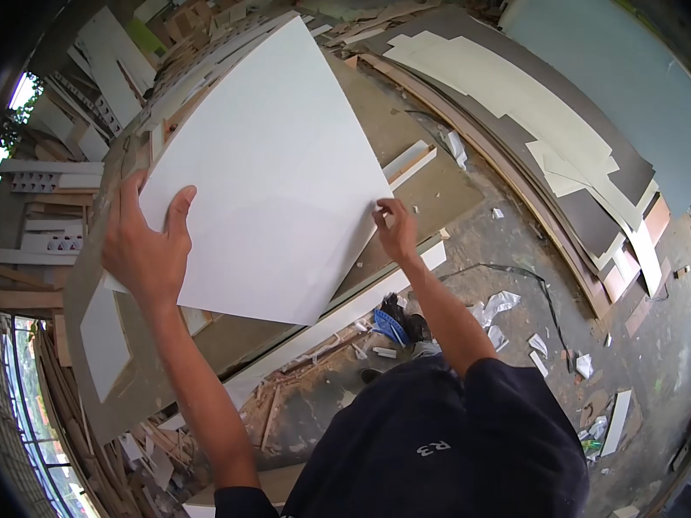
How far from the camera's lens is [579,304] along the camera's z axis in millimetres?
1050

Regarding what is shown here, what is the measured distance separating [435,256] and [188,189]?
3.936 ft

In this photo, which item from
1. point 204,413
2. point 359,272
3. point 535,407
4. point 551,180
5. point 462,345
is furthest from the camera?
point 551,180

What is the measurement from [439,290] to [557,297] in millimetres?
1192

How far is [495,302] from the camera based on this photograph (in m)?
1.20

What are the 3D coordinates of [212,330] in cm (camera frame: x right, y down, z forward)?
(-39.8, 20.5, 70.5)

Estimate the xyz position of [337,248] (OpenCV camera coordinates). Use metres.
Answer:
(-0.016, -0.021, 0.537)

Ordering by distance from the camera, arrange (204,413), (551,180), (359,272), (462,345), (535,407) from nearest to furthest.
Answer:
(535,407) < (204,413) < (462,345) < (359,272) < (551,180)

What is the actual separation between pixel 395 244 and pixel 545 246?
1242mm

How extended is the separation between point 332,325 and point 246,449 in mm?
1082

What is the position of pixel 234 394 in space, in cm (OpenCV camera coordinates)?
(-67.4, 79.0, 134.7)

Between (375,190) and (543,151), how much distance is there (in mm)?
1408

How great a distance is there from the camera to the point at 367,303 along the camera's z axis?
134.2 centimetres

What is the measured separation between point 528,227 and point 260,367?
67.08 inches

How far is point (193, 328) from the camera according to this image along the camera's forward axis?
0.71 meters

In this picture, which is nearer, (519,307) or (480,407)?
(480,407)

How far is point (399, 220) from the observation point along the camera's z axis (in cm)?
50.6

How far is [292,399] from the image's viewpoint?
1370 millimetres

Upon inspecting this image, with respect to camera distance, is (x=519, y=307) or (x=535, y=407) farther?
(x=519, y=307)

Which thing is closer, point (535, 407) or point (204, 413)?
point (535, 407)

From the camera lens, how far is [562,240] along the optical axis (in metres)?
1.10

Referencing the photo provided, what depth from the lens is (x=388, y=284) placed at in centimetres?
133.0

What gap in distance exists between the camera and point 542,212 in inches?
45.96
